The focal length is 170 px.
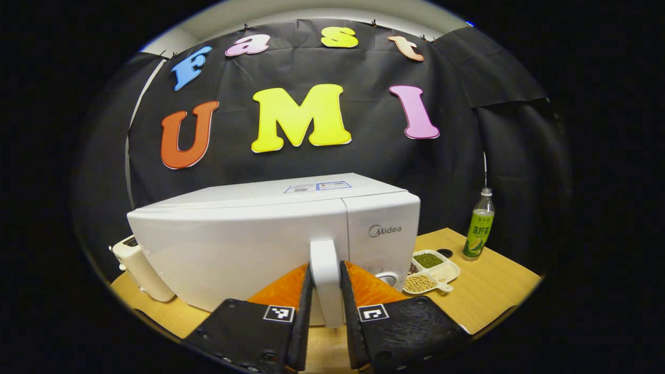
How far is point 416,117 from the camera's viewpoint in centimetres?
55.7

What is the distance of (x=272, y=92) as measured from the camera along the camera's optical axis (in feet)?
1.612

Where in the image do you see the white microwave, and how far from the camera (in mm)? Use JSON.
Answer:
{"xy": [246, 235], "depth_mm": 123}

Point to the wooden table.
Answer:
(494, 288)

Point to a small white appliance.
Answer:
(141, 269)

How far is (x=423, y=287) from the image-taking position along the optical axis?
23.2cm

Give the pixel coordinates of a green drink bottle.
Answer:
[479,224]

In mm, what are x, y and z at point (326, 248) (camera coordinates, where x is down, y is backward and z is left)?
(54, -121, 4)

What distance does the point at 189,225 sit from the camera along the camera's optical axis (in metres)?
0.116

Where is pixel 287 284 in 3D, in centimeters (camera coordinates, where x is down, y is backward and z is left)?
(7.7, -9.6, 3.1)

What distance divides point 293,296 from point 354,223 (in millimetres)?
77

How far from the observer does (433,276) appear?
257 mm

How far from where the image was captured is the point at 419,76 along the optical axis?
54.1 cm

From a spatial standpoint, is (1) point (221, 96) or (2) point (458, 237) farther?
(1) point (221, 96)

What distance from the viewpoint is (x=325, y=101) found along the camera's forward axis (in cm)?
52.9

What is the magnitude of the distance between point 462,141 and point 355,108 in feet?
1.578

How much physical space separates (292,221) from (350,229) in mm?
46

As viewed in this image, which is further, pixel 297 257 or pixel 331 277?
pixel 297 257

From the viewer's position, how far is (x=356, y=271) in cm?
11.4

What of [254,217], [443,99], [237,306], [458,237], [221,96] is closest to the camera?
[237,306]

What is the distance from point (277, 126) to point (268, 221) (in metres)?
0.487
